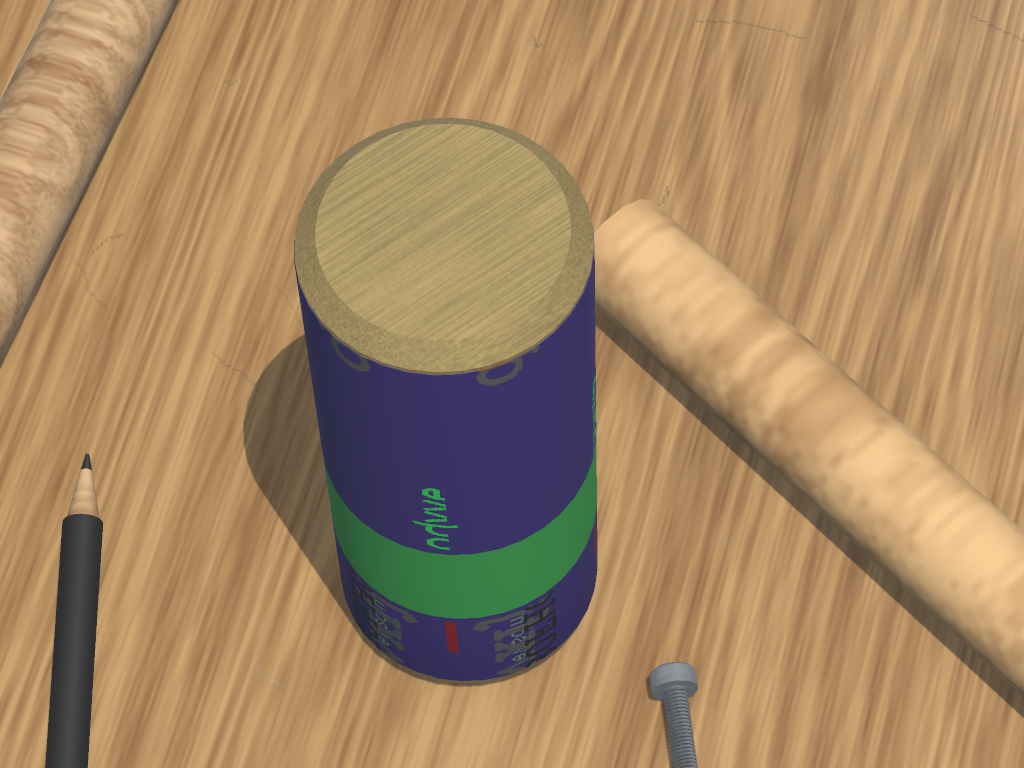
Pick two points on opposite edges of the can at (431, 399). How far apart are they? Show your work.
Physical span ≈ 5.2 cm
Endpoints: (315, 401), (595, 398)
Span in the image = √((595 - 315)² + (401 - 398)²) = 280 px
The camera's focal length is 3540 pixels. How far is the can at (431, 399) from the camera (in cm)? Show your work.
Depth = focal length × physical span / span in the image = 3540 × 5.2 / 280 = 65.7 cm
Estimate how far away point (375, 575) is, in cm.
69.2
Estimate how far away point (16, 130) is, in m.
0.765
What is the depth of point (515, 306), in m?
0.613
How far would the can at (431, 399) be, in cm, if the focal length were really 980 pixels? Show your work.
Depth = focal length × physical span / span in the image = 980 × 5.2 / 280 = 18.2 cm
